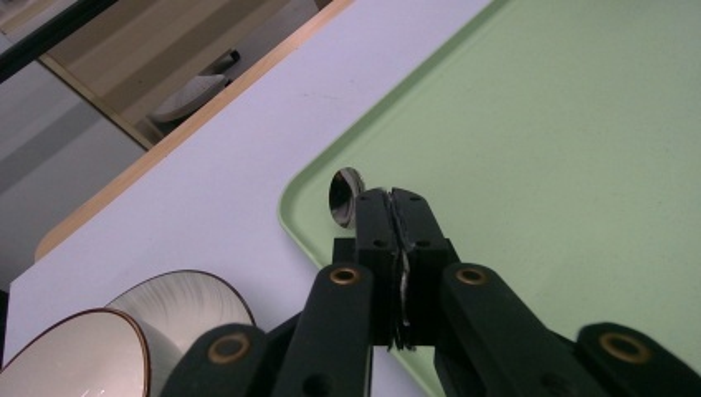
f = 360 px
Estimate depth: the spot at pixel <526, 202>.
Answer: 0.198 m
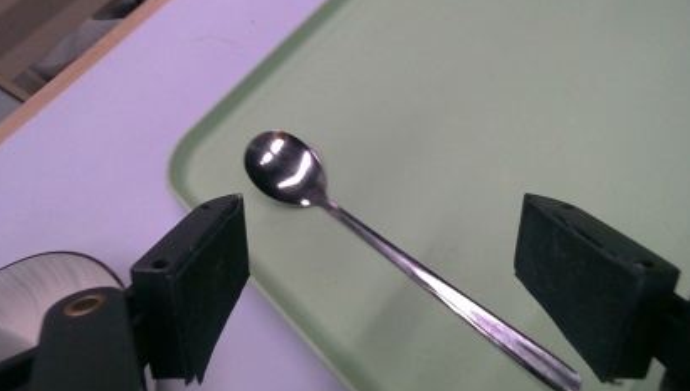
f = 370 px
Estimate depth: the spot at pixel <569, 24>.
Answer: 0.200 m
